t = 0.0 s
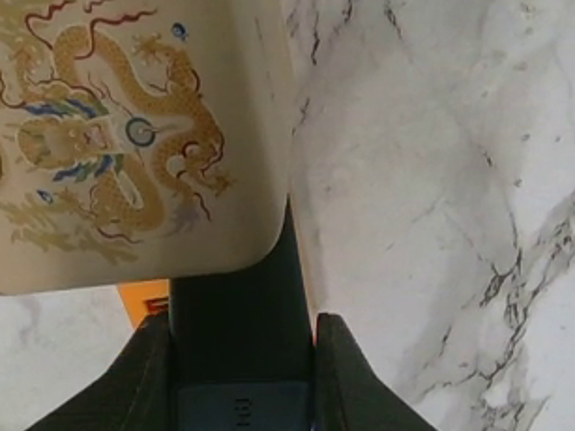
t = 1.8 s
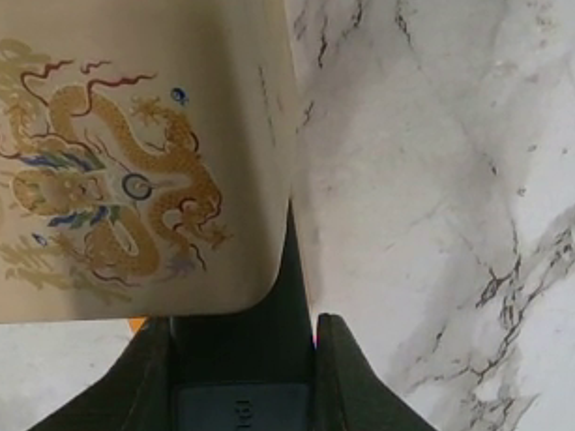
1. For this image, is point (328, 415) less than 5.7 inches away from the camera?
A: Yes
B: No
A
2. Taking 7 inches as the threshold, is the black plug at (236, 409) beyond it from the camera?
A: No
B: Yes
A
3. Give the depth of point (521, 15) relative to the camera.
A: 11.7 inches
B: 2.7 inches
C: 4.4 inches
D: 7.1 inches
D
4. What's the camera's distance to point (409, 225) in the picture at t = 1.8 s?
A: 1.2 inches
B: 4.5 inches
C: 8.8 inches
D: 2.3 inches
C
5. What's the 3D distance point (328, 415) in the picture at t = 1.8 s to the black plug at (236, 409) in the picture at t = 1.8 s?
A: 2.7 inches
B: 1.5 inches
B
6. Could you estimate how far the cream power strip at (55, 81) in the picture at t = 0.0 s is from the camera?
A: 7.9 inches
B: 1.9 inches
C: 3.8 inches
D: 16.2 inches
C
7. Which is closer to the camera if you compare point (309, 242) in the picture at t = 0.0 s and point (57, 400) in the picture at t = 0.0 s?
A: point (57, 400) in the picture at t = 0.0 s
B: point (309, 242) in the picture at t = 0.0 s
B
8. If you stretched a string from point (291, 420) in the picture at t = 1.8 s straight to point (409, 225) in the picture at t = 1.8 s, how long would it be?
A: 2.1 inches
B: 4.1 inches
B
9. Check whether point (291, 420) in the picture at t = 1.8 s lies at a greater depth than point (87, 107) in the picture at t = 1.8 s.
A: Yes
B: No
A
